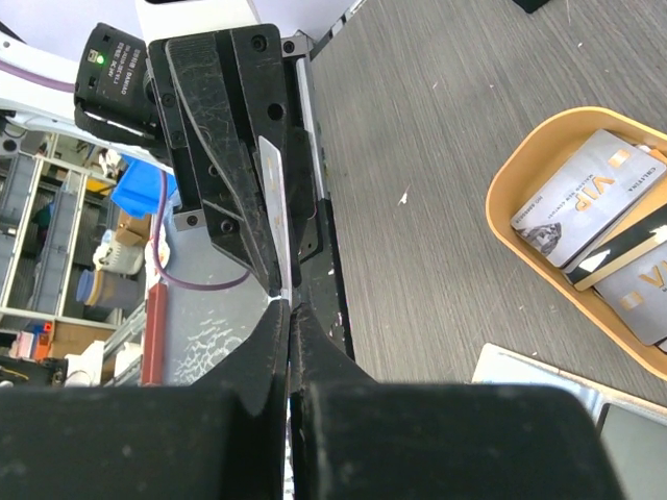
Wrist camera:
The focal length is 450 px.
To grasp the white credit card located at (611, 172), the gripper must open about 5.3 cm.
